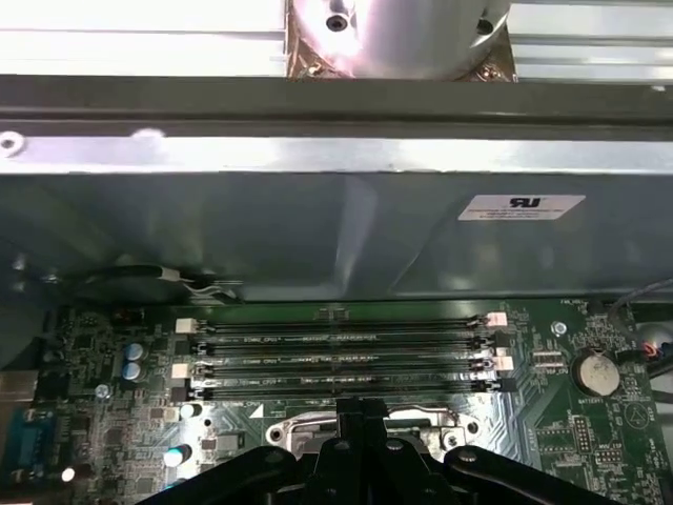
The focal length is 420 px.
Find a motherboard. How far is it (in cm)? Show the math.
Position in the image: (153, 395)
Edges: (34, 402), (652, 402)
Size in pixels = 652 − 34 = 618 px
True size ≈ 29.9 cm
Distance = focal length × true size ÷ size in pixels = 420 × 29.9 ÷ 618 = 20.3 cm
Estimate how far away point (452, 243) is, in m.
0.14
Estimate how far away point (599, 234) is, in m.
0.14
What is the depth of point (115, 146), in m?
0.07
